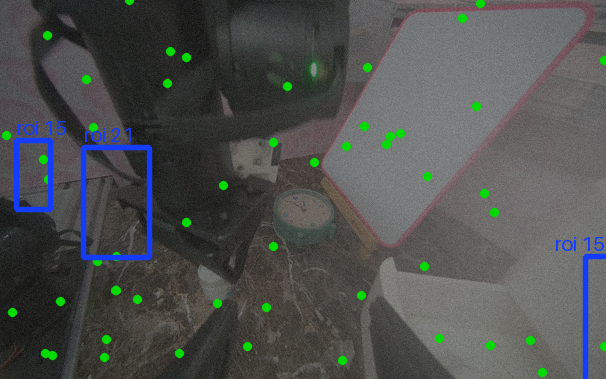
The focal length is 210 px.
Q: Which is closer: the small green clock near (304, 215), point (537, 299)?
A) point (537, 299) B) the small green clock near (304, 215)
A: A)
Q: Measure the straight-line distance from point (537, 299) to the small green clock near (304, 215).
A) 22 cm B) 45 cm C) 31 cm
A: C)
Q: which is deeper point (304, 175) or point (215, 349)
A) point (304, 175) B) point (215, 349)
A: A)
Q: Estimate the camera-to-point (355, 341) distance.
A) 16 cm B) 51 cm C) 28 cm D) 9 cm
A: C)
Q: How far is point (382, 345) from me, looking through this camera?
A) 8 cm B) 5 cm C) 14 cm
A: A)
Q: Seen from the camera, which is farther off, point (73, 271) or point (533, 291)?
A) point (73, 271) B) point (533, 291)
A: A)
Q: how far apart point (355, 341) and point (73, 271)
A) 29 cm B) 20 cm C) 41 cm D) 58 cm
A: C)
